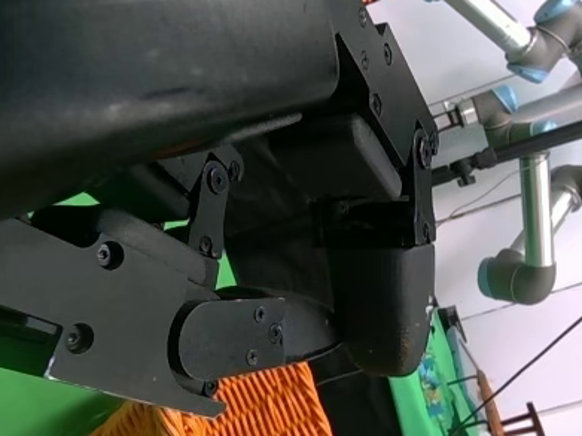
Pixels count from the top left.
Find which of the spot at pixel (x=101, y=94) and the spot at pixel (x=488, y=244) lies farther from the camera.
the spot at pixel (x=488, y=244)
Find which of the spot at pixel (x=484, y=3) and the spot at pixel (x=490, y=362) lies farther from the camera.
the spot at pixel (x=490, y=362)
How far is the spot at pixel (x=485, y=69) from me, looking through this camera? No need to be exact.
181 centimeters
depth from camera for the spot at pixel (x=475, y=244)
No need to be exact.
190 centimeters
The spot at pixel (x=558, y=317) is how far from the camera? No need to be exact.
191 centimeters
